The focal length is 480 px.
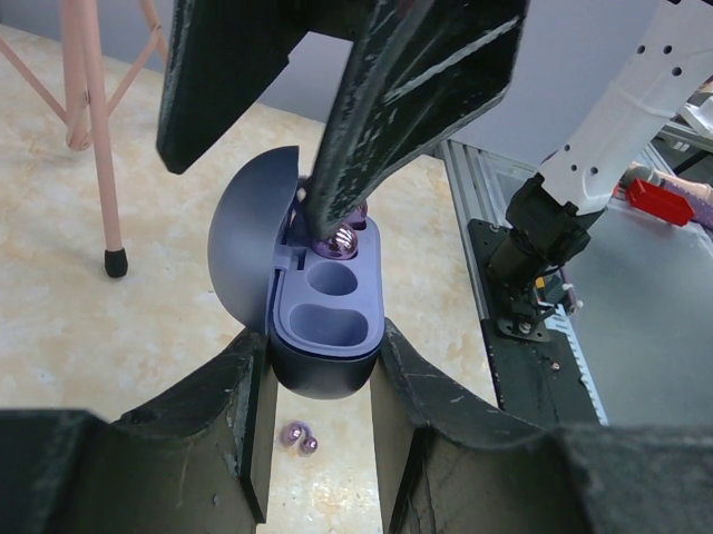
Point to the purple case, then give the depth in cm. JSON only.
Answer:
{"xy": [326, 373], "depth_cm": 10.9}

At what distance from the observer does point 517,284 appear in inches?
23.76

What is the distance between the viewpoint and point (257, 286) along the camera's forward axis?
0.115m

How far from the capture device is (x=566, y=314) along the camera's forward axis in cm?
63.2

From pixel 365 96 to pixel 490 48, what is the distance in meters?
0.048

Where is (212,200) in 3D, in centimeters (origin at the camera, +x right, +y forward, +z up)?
(-16.7, 54.5, 7.6)

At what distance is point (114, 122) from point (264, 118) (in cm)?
20.9

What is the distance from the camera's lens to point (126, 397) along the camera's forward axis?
1.195 ft

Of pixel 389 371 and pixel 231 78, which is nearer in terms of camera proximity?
pixel 389 371

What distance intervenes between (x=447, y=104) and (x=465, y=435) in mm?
120

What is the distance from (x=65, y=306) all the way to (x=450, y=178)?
1.879ft

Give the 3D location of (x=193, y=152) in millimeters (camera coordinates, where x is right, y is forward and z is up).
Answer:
(-50, 144, 35)

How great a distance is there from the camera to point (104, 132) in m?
0.380

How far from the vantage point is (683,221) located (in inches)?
35.87

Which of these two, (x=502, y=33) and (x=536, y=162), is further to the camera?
(x=536, y=162)

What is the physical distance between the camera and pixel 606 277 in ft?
2.373

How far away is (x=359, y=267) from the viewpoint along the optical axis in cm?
12.8

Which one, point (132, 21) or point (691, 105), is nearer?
point (132, 21)
